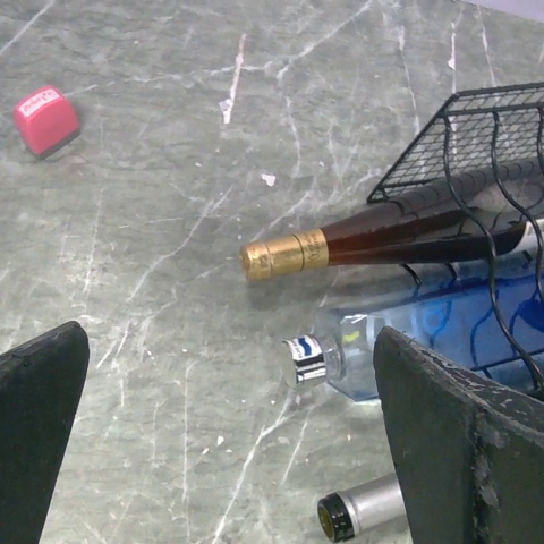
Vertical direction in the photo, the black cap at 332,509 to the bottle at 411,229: up.
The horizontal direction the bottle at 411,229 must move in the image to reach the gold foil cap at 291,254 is left.
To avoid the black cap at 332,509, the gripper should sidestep left.
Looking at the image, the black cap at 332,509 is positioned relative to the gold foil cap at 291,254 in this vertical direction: down.
